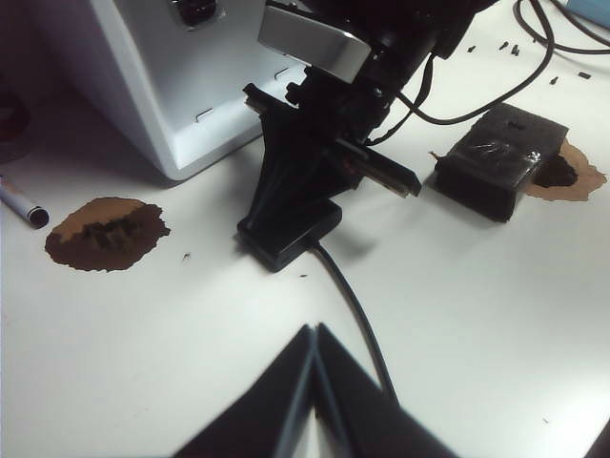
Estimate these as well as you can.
In the comparison between the point at x=89, y=40 and the point at x=54, y=54, the closer to the camera is the point at x=89, y=40.
In the comparison between the point at x=348, y=97 and the point at x=458, y=202, the closer to the camera is the point at x=348, y=97.
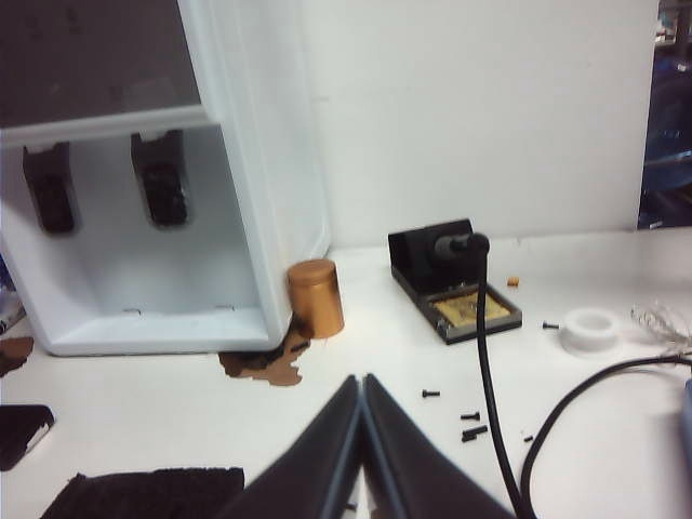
In the comparison between the point at x=424, y=214 and the point at x=302, y=198, the closer to the camera is the point at x=302, y=198.
In the comparison between the point at x=188, y=478 and the point at x=296, y=64, the closer to the camera is the point at x=188, y=478.
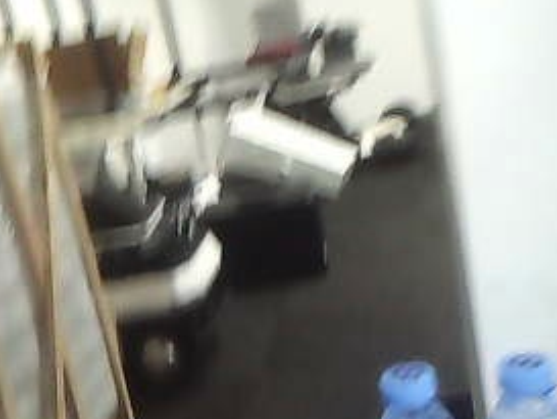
In the comparison between the point at x=490, y=5 and the point at x=70, y=250, the closer to the camera is the point at x=490, y=5.
In the comparison between the point at x=398, y=152 and the point at x=235, y=287, the closer to the camera is the point at x=235, y=287.
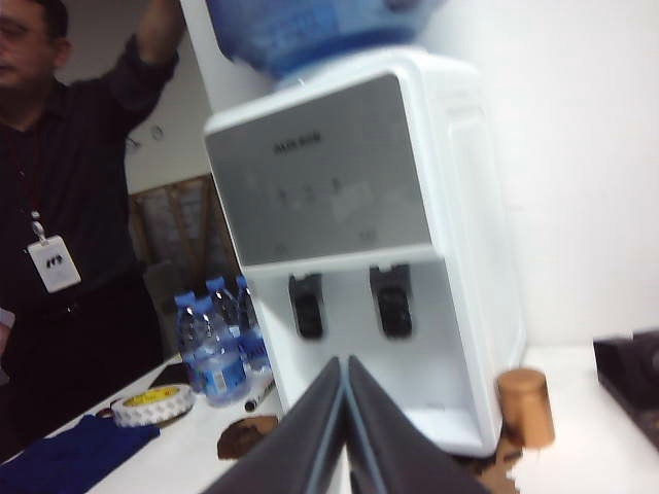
In the comparison between the point at x=525, y=433 and the point at x=632, y=251, the closer to the camera is the point at x=525, y=433.
In the comparison between the point at x=174, y=415 and the point at x=91, y=138, the closer to the camera is the point at x=174, y=415.
